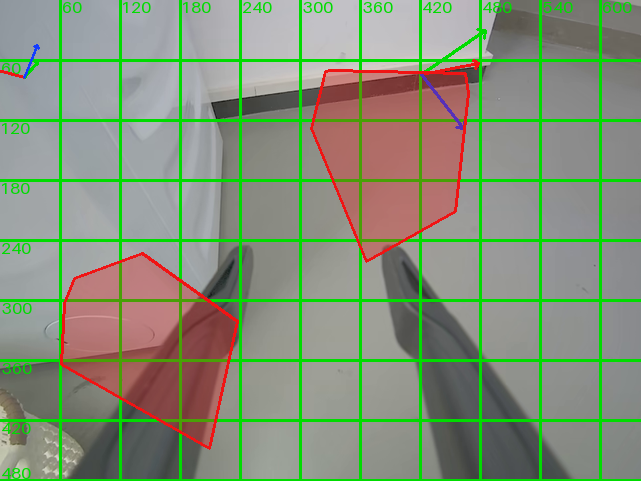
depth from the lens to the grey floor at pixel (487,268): 518 mm
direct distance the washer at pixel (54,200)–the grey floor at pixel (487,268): 538 mm
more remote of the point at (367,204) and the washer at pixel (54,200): the point at (367,204)
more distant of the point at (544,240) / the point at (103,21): the point at (544,240)
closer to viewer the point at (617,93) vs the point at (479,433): the point at (479,433)
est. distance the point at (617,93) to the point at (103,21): 1093 mm
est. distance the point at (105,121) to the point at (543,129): 833 mm
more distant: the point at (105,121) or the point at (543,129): the point at (543,129)
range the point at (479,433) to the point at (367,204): 570 mm
